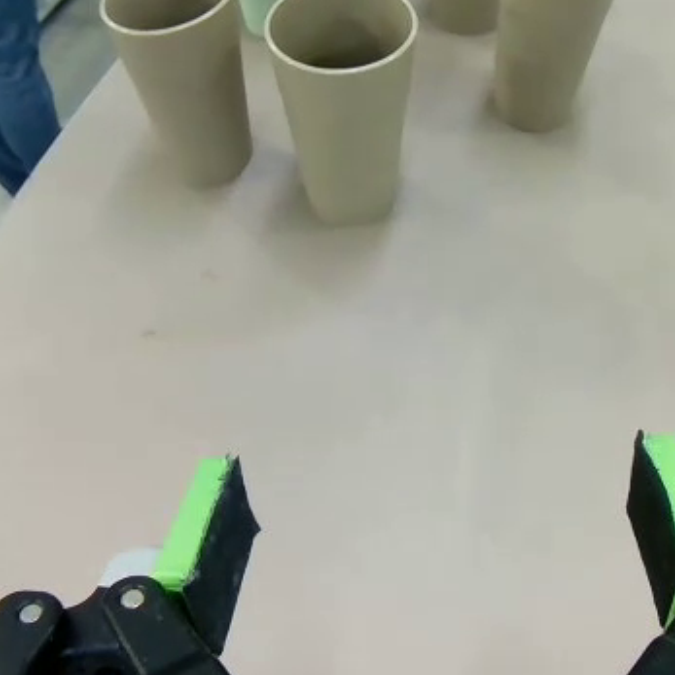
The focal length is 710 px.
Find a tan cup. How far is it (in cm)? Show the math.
Location: (181, 86)
Endpoints: (139, 92), (241, 47)
Apparent size = sqrt((241 - 139)**2 + (92 - 47)**2) = 111 px
Real size ~ 7.2 cm
Depth = focal length * real size / apparent size = 710 * 7.2 / 111 = 46.1 cm
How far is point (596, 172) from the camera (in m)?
0.53
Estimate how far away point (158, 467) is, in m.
0.41
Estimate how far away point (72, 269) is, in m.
0.49
